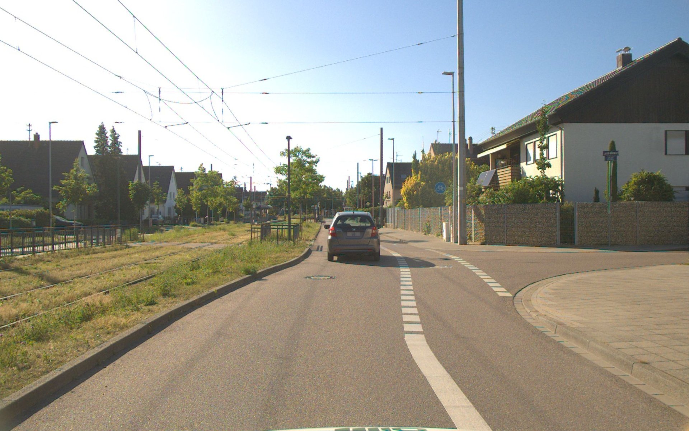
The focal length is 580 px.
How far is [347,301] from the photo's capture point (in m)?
10.1

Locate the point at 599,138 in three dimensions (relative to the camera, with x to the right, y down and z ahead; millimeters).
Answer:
(12885, -3634, 29917)

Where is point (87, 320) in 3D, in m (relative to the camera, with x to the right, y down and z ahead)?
(-3.62, 1.43, 7.97)

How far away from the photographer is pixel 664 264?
16783mm

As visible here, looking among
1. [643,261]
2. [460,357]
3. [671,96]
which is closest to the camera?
[460,357]

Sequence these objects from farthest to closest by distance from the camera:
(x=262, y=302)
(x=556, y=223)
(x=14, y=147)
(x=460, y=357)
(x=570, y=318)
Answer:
(x=14, y=147)
(x=556, y=223)
(x=262, y=302)
(x=570, y=318)
(x=460, y=357)

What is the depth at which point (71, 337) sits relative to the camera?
266 inches

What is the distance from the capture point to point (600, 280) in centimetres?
1284

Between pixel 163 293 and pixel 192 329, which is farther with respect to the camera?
pixel 163 293

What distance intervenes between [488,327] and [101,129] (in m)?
66.9

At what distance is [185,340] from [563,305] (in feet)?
20.5

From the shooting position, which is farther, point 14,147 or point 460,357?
point 14,147

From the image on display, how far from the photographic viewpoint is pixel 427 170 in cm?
5459

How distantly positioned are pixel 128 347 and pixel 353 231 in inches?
437

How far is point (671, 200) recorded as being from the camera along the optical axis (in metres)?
25.1

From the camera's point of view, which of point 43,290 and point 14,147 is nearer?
point 43,290

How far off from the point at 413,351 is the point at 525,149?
3115 cm

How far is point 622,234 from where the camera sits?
2508cm

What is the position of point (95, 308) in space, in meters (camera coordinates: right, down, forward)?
(-3.76, 1.36, 8.58)

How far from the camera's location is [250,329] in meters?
7.58

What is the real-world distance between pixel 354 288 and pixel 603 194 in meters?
22.5

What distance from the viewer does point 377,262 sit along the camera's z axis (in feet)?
58.5

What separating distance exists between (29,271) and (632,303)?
1432 centimetres
